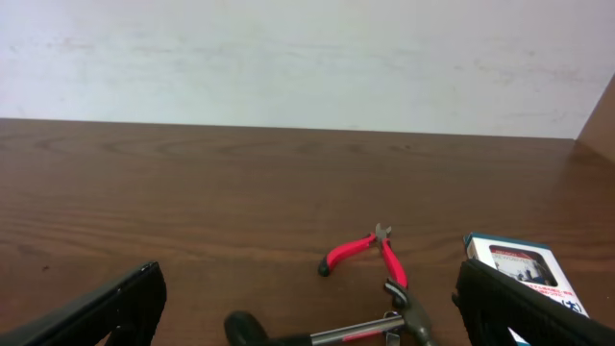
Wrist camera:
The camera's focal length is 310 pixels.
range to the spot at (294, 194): 42.5 centimeters
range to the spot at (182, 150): 52.1 centimeters
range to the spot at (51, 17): 50.6 centimeters
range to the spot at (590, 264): 33.4 centimeters
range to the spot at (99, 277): 29.5 centimeters
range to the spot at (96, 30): 51.4 centimeters
